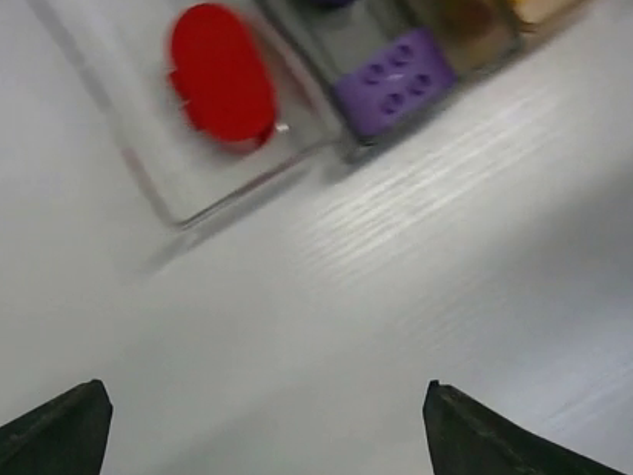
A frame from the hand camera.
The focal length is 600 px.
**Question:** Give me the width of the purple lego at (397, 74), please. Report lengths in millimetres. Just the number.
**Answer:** 31

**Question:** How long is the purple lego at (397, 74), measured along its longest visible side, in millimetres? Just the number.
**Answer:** 54

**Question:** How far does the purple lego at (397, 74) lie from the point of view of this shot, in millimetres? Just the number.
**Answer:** 283

